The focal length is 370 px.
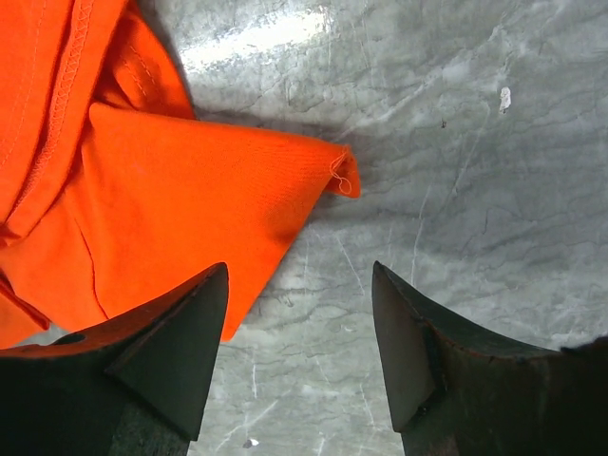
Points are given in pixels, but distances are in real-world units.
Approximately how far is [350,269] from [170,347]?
10.1cm

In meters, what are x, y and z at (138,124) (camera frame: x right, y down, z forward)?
(-0.069, -0.041, 0.149)

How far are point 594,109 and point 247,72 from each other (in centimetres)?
12.4

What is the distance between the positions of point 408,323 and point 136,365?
0.061 m

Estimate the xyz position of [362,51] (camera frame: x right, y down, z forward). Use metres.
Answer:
(0.018, -0.063, 0.134)

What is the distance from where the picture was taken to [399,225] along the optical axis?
0.524 feet

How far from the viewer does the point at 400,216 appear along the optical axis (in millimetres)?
157

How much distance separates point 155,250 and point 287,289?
69 millimetres

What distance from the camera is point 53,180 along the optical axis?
0.596 ft

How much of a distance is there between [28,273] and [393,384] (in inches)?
8.81

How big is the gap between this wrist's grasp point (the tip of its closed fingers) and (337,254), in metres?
0.031

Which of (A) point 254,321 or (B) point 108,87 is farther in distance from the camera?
(A) point 254,321

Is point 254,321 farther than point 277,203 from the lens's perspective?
Yes

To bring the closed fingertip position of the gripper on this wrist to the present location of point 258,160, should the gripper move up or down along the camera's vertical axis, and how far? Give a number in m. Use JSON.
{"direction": "up", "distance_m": 0.044}

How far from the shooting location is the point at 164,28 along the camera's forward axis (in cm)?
15.0

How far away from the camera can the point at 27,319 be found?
24.3cm

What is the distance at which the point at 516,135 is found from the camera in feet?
0.432

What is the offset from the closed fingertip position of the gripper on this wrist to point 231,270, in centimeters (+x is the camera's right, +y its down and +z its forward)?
(-3.3, 0.2, 2.9)

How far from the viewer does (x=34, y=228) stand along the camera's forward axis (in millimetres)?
205

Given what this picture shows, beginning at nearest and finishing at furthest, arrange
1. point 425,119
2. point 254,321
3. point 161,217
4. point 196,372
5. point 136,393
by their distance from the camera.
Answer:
point 136,393
point 196,372
point 425,119
point 161,217
point 254,321

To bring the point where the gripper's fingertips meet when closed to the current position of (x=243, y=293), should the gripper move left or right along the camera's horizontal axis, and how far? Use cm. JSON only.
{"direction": "left", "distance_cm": 2.8}

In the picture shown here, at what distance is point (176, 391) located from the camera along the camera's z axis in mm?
95

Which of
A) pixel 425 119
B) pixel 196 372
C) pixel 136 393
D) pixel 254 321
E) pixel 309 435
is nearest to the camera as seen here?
pixel 136 393

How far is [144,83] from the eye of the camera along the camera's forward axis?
0.501 feet

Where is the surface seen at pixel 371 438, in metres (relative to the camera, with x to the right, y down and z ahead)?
(0.037, 0.129, 0.226)

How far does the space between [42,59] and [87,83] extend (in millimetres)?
25
